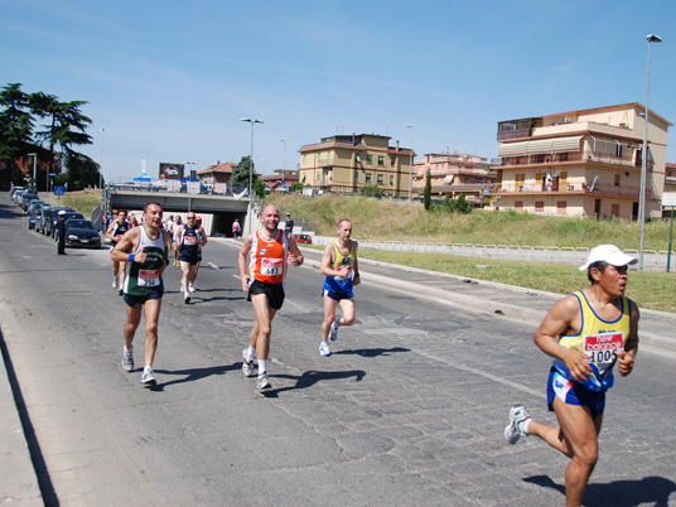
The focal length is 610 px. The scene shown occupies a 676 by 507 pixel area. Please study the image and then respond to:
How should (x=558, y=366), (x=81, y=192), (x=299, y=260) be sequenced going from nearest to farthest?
(x=558, y=366), (x=299, y=260), (x=81, y=192)

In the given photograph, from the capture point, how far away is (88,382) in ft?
21.5

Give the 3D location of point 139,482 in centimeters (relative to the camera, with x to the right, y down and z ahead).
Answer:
(-135, 155, 416)

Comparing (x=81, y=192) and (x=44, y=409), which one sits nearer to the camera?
(x=44, y=409)

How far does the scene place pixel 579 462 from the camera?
3.61m

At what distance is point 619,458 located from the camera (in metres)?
4.82

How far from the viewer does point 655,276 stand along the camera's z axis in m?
21.6

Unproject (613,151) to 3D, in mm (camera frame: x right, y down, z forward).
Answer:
(24947, -9189, 55450)

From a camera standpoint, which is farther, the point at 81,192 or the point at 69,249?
the point at 81,192

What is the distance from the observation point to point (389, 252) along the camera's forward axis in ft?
110

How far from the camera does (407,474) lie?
172 inches

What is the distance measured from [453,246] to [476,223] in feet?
50.0

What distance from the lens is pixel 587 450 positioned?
141 inches

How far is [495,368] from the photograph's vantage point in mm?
7820

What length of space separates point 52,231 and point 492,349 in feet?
102

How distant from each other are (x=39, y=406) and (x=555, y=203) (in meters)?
56.0

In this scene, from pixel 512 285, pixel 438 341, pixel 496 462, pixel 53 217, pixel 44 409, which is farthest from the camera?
pixel 53 217

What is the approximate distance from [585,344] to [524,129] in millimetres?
61905

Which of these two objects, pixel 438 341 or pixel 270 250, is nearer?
pixel 270 250

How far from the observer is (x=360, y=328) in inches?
419

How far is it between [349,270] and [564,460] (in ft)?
14.2

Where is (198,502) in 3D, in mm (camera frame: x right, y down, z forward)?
(-881, 1575, 3877)

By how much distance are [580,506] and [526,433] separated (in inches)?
25.4
